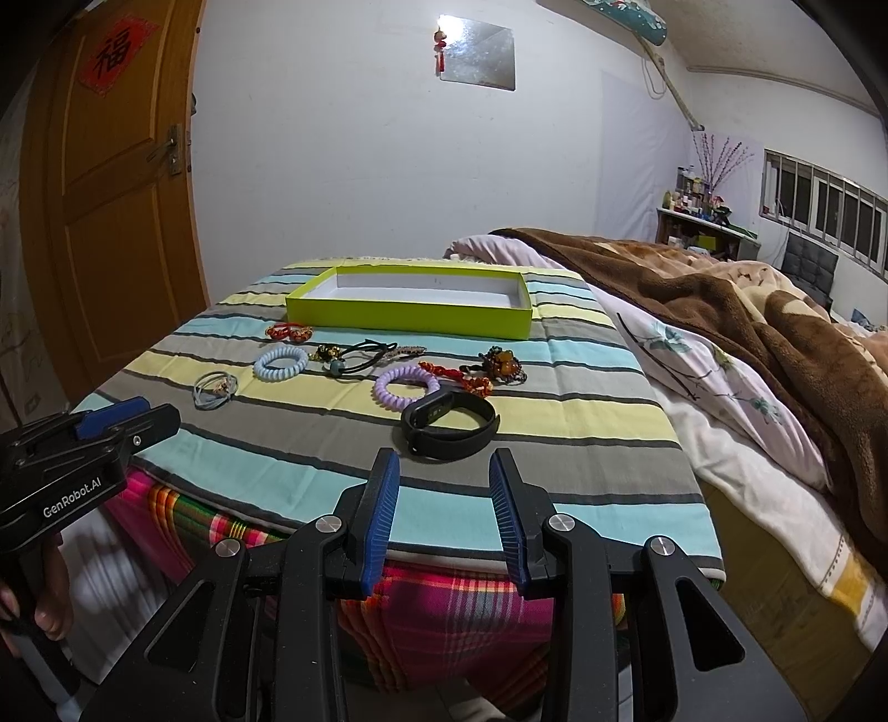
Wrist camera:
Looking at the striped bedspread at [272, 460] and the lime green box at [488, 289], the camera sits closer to the striped bedspread.
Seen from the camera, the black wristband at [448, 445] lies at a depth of 20.4 cm.
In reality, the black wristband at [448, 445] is 6.3 cm wide.
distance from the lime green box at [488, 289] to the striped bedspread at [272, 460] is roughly 37.3 cm
